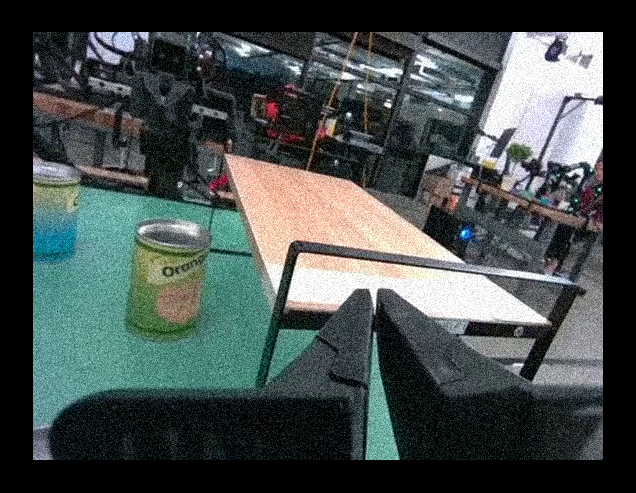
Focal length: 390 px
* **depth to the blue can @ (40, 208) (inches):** 15.6
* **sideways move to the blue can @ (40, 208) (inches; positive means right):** -12.8
